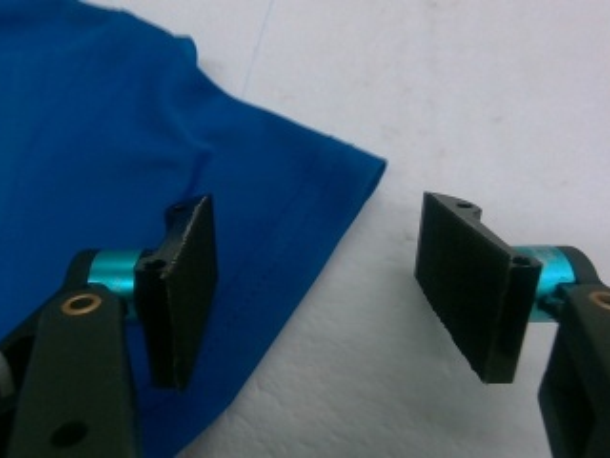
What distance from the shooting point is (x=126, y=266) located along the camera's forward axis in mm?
73

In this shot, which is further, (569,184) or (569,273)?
(569,184)

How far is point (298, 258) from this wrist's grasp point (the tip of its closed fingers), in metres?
0.004

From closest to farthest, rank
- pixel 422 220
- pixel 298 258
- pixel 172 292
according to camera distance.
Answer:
pixel 172 292 < pixel 422 220 < pixel 298 258

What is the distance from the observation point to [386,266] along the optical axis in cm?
11.3

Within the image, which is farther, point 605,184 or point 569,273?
point 605,184

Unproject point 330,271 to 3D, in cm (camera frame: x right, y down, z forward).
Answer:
(0.7, 1.2, 11.4)

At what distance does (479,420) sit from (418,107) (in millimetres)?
92

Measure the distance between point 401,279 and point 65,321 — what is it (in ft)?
0.264

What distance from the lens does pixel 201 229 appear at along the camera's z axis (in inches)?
3.36

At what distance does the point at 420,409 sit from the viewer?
0.097 metres

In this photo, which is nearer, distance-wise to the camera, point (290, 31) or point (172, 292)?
point (172, 292)

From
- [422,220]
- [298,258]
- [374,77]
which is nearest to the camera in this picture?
[422,220]

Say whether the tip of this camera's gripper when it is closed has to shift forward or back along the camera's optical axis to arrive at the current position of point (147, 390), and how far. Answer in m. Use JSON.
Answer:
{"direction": "back", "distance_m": 0.028}

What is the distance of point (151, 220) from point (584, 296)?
0.091 m

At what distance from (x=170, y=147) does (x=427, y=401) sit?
97 millimetres

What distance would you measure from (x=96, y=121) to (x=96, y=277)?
84 millimetres

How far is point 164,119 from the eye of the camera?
0.131 meters

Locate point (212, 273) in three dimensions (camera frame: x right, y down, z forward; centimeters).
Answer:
(-2.1, 1.0, 9.1)

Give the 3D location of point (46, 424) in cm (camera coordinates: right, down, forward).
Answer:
(-2.8, 2.1, 4.2)

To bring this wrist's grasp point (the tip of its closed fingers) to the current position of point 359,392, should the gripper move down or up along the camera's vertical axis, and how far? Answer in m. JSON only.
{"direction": "down", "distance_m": 0.032}

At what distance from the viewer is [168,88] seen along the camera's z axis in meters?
0.140

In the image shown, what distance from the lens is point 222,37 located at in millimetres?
158

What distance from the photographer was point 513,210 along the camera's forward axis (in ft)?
0.390

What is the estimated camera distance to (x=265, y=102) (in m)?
0.142

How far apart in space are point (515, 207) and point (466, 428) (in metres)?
0.060

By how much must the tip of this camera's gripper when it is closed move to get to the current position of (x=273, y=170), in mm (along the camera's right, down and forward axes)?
(-9, -22, 1)
